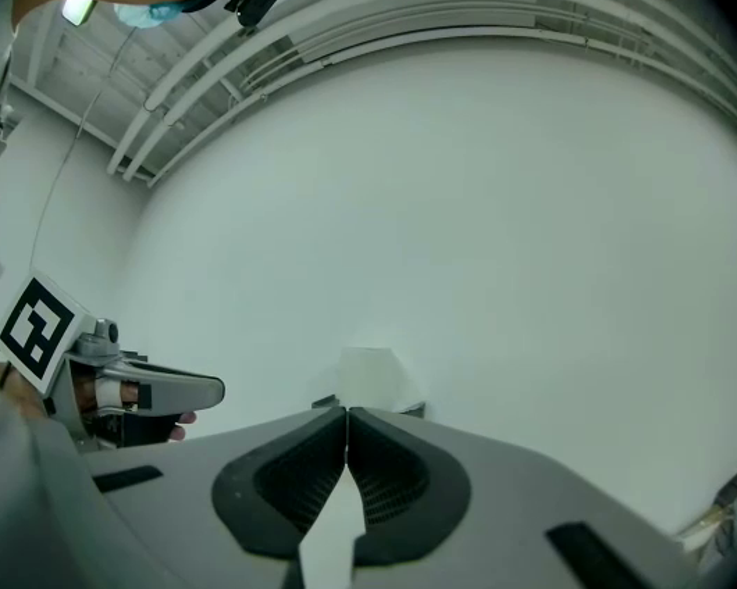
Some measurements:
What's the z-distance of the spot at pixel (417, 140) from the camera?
51.6 centimeters
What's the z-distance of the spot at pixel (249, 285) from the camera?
54.7 centimeters
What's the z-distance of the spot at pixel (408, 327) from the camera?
39.0 centimeters
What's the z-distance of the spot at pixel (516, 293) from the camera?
35.1 centimeters
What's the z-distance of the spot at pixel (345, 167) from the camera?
56.3 centimeters
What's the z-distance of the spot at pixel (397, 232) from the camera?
45.4 centimeters
